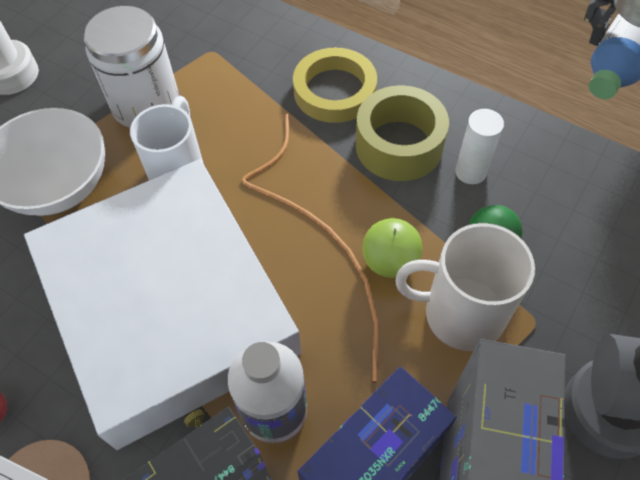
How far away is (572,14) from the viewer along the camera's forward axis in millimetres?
2168

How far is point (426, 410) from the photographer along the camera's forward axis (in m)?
0.549

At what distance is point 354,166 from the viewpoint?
2.566 feet

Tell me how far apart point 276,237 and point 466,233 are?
0.727ft

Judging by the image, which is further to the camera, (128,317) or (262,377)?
(128,317)

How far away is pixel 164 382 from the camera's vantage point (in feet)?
1.928

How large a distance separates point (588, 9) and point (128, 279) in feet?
1.838

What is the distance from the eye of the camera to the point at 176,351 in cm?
60.2

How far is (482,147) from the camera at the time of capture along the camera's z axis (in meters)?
0.707

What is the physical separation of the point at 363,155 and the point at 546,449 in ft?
1.357

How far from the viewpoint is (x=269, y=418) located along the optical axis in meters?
0.544

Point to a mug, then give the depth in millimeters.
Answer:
(481, 276), 683 millimeters

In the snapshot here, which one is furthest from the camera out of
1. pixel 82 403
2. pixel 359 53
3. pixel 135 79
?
pixel 359 53

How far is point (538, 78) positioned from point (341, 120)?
1.420 meters

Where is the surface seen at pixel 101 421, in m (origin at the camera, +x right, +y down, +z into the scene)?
(-0.191, 0.159, 0.571)

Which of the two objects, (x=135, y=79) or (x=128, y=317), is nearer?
(x=128, y=317)

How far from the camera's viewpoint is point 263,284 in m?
0.636

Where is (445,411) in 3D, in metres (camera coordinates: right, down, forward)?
(0.105, 0.144, 0.548)
